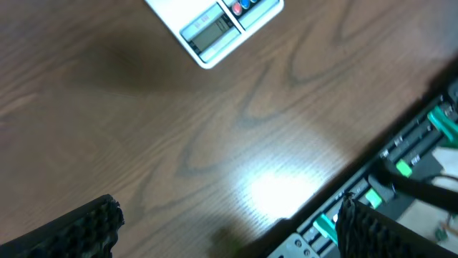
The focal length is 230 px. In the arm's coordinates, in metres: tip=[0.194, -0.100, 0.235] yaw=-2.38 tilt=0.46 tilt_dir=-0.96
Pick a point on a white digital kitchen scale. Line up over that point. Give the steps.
White digital kitchen scale: pixel (212, 24)
Spot straight below the gripper: (217, 152)
Offset right in the image: about -0.010 m
Offset up in the image: about 0.177 m
Image right, in the arm's axes = (cos(yaw), sin(yaw)) = (cos(-2.38), sin(-2.38)) = (-0.724, -0.690)
Image up, in the arm's axes = (-sin(yaw), cos(yaw)) = (0.690, -0.724)
Move = offset right * image right + offset up * image up = -0.010 * (-0.724, -0.690) + 0.177 * (0.690, -0.724) = (0.129, -0.121) m
Target = tip + move = (0.194, -0.100) + (0.129, -0.121) = (0.323, -0.221) m
Distance to move = sqrt(0.129^2 + (-0.121)^2) = 0.177 m
Lined up before the move (within 0.02 m)? 0.177 >= 0.02, so no
